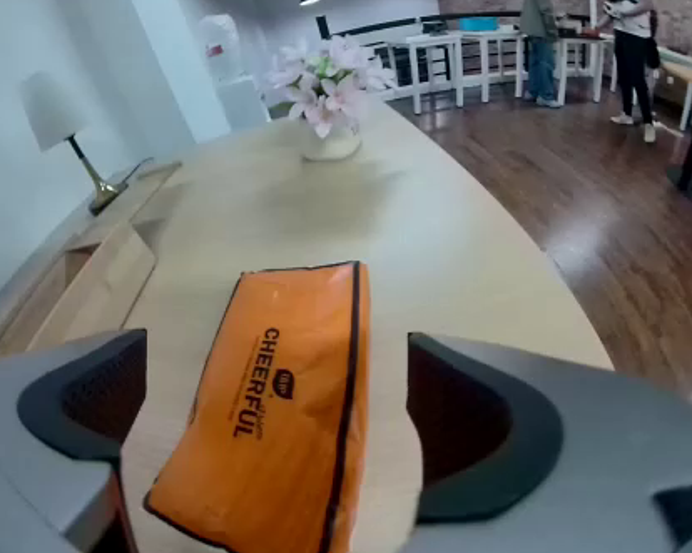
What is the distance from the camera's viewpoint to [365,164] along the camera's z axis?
1.199ft

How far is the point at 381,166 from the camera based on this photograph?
0.35m

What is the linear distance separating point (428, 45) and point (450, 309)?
101.46 inches

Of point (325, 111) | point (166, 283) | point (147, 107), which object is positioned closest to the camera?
point (166, 283)

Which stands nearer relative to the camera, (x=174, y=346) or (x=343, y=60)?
(x=174, y=346)

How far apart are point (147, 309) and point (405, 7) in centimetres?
593.8

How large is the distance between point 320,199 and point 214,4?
3.65m

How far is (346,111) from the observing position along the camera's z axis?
294 millimetres

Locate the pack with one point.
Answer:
(274, 390)

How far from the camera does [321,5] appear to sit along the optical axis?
3.00m

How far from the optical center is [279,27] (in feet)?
10.46

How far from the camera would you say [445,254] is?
0.24 meters

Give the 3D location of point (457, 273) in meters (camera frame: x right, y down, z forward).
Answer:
(0.097, 0.000, 0.225)

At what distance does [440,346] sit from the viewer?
10.0 cm

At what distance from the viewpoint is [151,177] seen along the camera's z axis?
0.32 meters

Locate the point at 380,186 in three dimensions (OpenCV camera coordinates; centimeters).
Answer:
(4.9, -11.6, 32.4)

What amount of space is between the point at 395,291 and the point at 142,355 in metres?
0.19

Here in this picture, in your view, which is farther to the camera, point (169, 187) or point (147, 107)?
point (147, 107)
